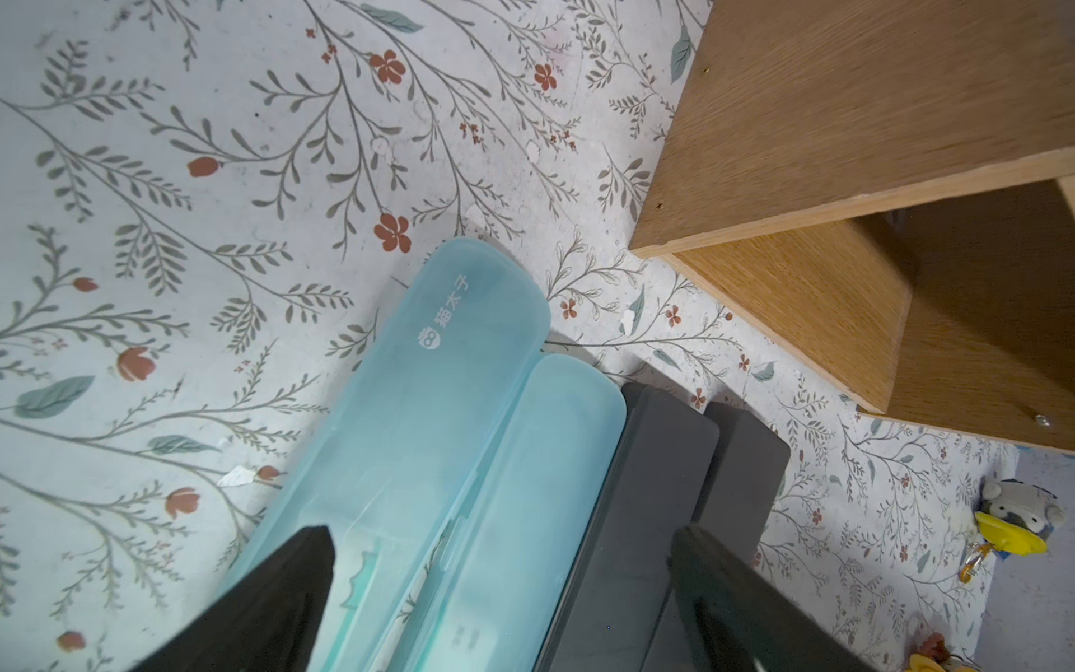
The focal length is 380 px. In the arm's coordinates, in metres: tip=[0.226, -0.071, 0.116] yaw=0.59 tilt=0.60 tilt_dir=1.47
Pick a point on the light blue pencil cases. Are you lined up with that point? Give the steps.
Light blue pencil cases: pixel (442, 442)
Where the gripper would land if lowered vertically: (429, 433)
Error right in the picture ≈ 0.007 m
Error up in the picture ≈ -0.004 m
Picture right, in the arm's axes = (cos(yaw), sin(yaw)) = (cos(0.59), sin(0.59)) = (0.831, 0.556)
Picture up, in the arm's axes = (-sin(yaw), cos(yaw)) = (-0.556, 0.831)
Move = error right * picture right + error up * picture up = 0.007 * (0.831, 0.556) + (-0.004) * (-0.556, 0.831) = (0.008, 0.001) m
New position = tip + move = (0.226, -0.071) + (0.008, 0.001) = (0.234, -0.070) m
Distance to move = sqrt(0.008^2 + 0.001^2) = 0.008 m
Lined up (within 0.02 m)? 0.008 < 0.02, so yes
